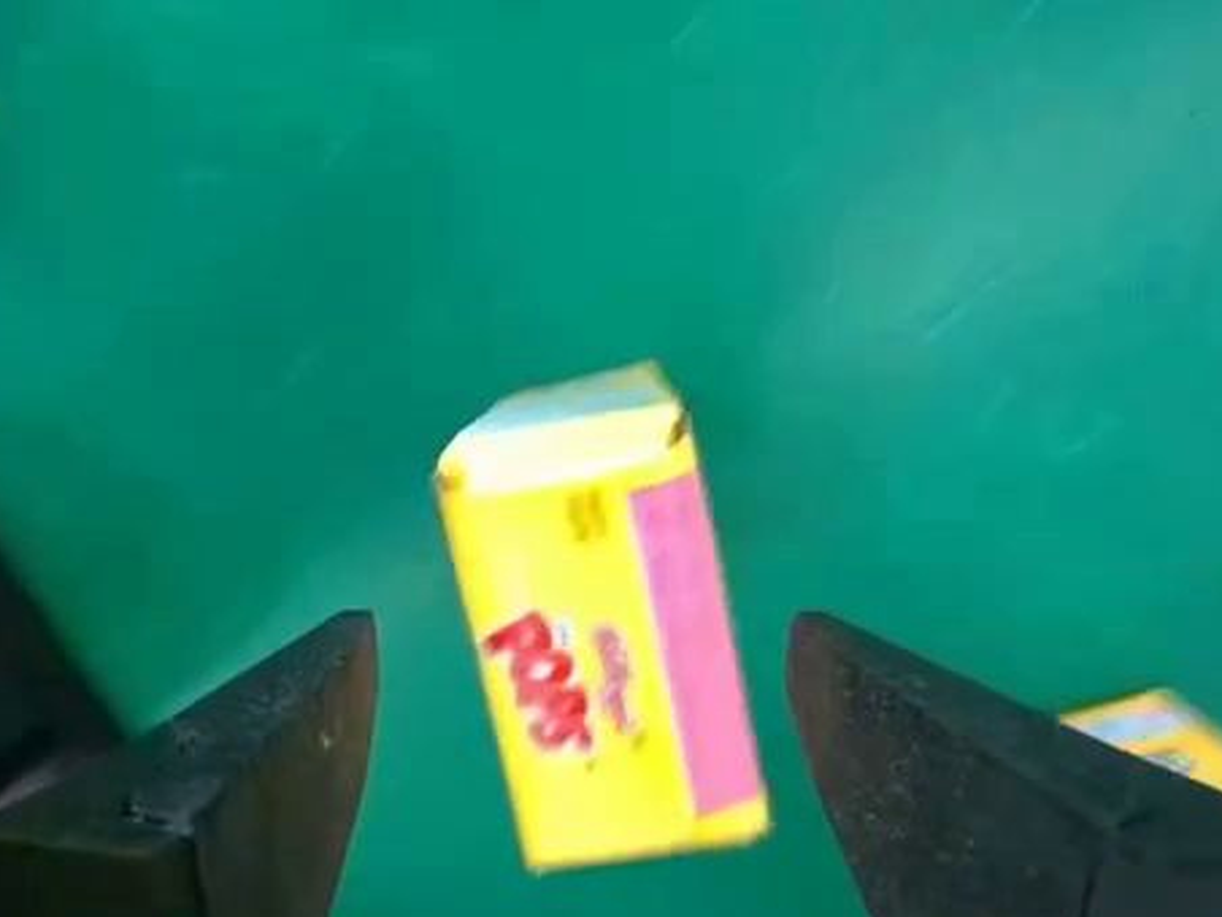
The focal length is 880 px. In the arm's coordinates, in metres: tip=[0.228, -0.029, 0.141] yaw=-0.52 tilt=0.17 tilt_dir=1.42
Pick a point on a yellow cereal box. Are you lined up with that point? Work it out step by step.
Yellow cereal box: at (1150, 726)
Spot straight below the gripper: (582, 591)
Gap right in the picture: about 0.157 m
Gap up in the picture: about -0.067 m
Picture right, in the arm's axes = (cos(yaw), sin(yaw)) = (cos(-0.52), sin(-0.52)) = (0.868, -0.497)
Picture up, in the arm's axes = (-sin(yaw), cos(yaw)) = (0.497, 0.868)
Move = gap right * picture right + gap up * picture up = 0.157 * (0.868, -0.497) + (-0.067) * (0.497, 0.868) = (0.103, -0.136) m
Goal = tip + move = (0.228, -0.029) + (0.103, -0.136) = (0.331, -0.165) m
Length of the move = sqrt(0.103^2 + (-0.136)^2) = 0.171 m
Lined up (within 0.02 m)? 0.171 >= 0.02, so no
